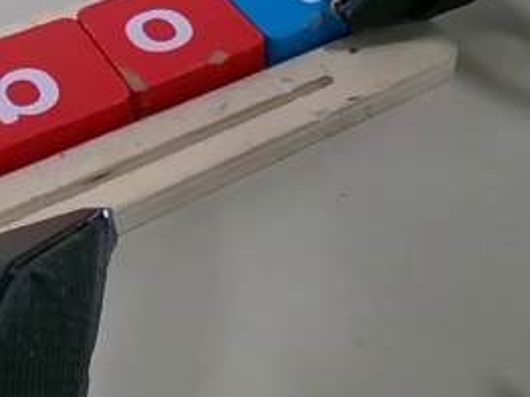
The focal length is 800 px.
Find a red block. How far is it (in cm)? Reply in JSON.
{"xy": [180, 43], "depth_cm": 16.1}
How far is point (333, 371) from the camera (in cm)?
12.6
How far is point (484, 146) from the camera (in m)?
0.16
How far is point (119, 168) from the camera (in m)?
0.14
